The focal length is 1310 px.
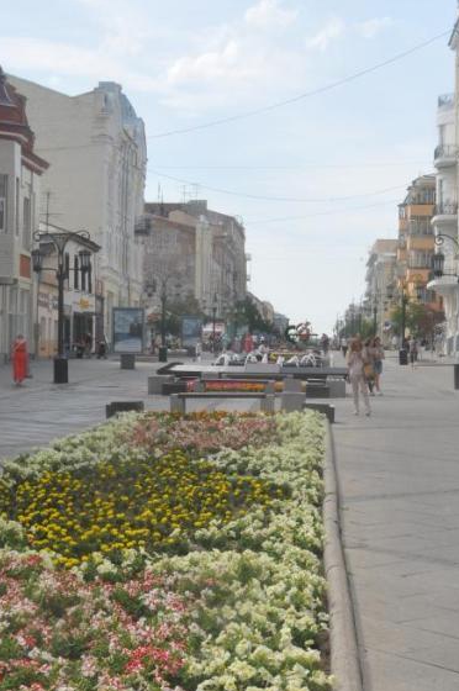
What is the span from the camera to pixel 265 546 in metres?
8.79

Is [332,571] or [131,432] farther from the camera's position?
[131,432]

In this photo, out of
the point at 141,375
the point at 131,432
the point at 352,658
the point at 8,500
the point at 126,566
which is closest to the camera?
the point at 352,658

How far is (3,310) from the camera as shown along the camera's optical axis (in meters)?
55.0

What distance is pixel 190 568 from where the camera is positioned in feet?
26.2

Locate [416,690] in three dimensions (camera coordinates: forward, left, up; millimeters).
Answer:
(6067, -874, -1615)

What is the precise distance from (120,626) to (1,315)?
49263 mm

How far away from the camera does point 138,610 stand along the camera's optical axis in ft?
23.5

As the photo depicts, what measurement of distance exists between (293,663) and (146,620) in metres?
1.27

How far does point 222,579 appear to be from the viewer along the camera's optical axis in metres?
7.76

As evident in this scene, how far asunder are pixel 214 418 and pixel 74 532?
414 inches

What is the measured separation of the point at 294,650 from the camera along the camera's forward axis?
583 centimetres

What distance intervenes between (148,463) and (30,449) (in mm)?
4755

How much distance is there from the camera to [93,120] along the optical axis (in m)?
80.4

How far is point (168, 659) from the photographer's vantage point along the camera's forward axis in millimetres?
5810

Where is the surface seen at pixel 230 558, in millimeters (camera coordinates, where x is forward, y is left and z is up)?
(8207, -3, -1346)

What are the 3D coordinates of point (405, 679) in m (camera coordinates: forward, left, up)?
(6.27, -0.85, -1.61)

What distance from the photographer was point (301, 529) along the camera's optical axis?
9291 millimetres

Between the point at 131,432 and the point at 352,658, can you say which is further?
the point at 131,432

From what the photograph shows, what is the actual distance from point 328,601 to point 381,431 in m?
14.9

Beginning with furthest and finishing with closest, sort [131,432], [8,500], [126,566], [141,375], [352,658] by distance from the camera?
1. [141,375]
2. [131,432]
3. [8,500]
4. [126,566]
5. [352,658]

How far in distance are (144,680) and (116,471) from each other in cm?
780

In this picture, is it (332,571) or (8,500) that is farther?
(8,500)
